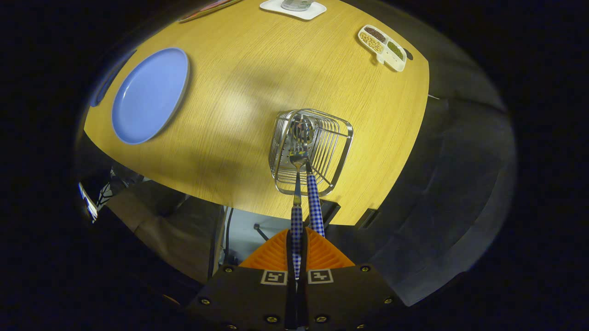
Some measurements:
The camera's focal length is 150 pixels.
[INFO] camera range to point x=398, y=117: 272mm
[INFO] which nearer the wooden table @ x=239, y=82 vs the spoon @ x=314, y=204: The spoon
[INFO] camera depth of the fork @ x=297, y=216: 141mm
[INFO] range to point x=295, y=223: 136mm
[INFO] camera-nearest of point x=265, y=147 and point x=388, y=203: Point x=265, y=147
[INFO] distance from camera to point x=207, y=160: 216mm
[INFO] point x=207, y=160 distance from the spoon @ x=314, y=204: 189mm
